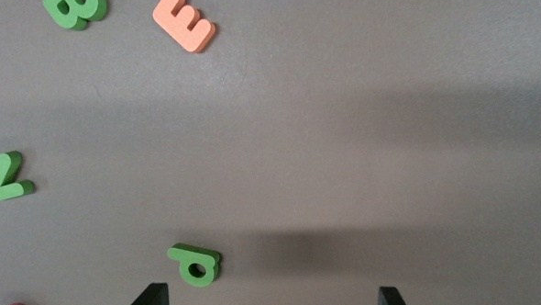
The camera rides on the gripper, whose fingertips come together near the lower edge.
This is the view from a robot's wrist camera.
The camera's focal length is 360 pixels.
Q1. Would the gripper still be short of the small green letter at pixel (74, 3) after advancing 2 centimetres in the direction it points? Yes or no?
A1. yes

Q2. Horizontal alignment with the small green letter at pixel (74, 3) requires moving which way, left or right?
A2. left

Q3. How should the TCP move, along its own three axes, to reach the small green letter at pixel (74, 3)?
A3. left 11.5 centimetres, up 15.2 centimetres, forward 4.8 centimetres

